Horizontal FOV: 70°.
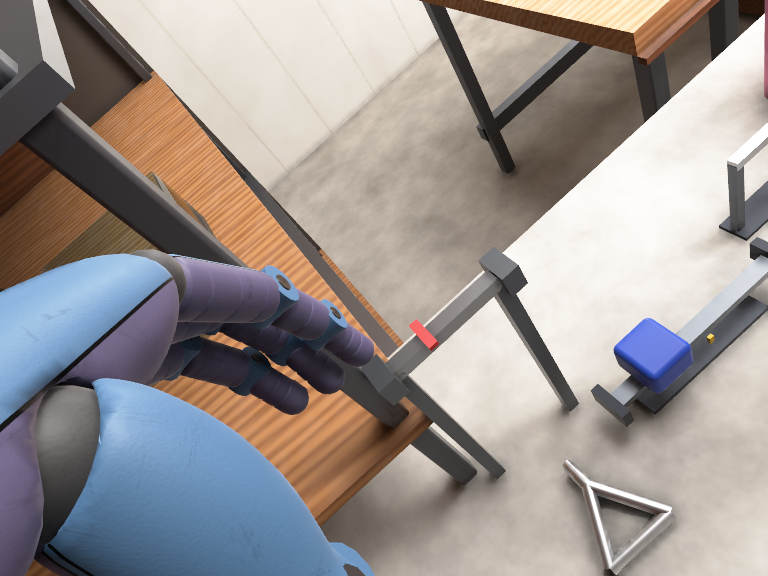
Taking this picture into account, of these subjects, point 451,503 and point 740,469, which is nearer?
point 740,469

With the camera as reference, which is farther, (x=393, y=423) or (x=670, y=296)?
(x=670, y=296)

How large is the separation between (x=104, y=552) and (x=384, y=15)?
3084mm

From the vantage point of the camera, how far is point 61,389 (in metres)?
0.082

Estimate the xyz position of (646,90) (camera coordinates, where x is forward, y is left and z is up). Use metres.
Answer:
(1.152, -0.549, 0.413)

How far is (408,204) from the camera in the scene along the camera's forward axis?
2.377 meters

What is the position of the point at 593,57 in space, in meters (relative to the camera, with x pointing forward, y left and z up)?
(2.322, -0.883, 0.972)

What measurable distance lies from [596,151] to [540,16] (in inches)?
38.82

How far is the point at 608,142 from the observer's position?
2.025 metres

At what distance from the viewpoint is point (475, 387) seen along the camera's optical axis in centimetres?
80.9

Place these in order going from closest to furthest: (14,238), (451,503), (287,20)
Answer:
(451,503)
(14,238)
(287,20)

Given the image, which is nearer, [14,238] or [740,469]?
[740,469]

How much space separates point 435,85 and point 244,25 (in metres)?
0.952

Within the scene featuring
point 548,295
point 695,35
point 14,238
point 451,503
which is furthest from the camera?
point 695,35

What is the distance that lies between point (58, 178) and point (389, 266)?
46.22 inches

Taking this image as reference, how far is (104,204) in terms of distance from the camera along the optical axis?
329 mm

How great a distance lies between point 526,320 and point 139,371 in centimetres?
50.0

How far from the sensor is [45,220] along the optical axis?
1.456 meters

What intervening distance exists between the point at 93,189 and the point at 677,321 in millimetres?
688

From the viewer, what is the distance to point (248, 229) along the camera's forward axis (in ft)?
3.115

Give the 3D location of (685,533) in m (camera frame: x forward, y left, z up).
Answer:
(0.591, -0.323, -0.263)

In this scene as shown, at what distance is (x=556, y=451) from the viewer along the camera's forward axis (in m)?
0.703

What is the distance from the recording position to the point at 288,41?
264.6cm
